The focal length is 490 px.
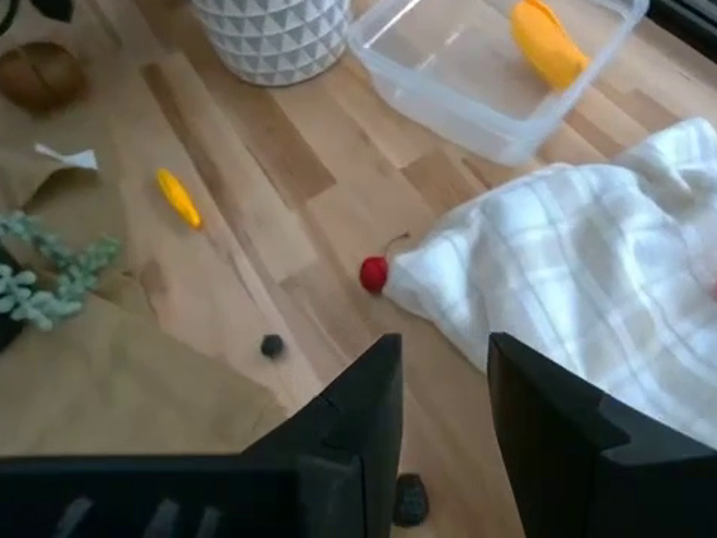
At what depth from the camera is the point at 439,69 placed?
0.413m

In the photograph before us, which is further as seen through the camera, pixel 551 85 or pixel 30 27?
pixel 30 27

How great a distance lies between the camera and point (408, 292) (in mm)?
294

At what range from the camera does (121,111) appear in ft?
1.467

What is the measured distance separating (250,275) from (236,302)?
0.022 m

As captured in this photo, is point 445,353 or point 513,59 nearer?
point 445,353

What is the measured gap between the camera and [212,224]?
1.239 feet

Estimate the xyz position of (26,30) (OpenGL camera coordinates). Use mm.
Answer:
(-334, 241, -521)

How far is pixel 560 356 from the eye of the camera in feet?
0.813

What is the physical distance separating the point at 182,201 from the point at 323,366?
0.169 meters

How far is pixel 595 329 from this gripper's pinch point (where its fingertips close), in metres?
0.190

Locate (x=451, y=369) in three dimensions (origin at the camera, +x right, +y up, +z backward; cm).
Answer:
(6.0, -6.4, -30.4)

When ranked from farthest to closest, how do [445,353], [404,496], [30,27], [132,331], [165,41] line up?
[30,27]
[165,41]
[132,331]
[445,353]
[404,496]

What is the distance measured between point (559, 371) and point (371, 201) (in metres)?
0.295

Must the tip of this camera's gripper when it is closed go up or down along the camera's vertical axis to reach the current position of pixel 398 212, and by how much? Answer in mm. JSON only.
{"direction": "up", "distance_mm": 60}

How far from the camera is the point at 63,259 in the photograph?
14.11 inches

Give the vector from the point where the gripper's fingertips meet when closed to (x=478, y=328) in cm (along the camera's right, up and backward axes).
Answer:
(4.9, -1.6, -16.9)

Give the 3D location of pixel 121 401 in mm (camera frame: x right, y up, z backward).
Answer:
(-148, -83, -319)

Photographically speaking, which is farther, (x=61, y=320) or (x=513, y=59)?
(x=513, y=59)

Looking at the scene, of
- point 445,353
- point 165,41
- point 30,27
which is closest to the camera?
point 445,353

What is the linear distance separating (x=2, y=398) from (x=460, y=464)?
0.960 feet

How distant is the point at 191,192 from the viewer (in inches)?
15.55

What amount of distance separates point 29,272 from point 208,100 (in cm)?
20.7

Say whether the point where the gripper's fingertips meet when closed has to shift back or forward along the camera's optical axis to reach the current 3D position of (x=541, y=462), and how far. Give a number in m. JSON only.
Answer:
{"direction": "back", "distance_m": 0.036}

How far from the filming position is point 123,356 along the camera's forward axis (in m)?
0.332

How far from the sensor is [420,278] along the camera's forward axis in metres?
0.288

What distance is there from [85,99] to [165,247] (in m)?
0.191
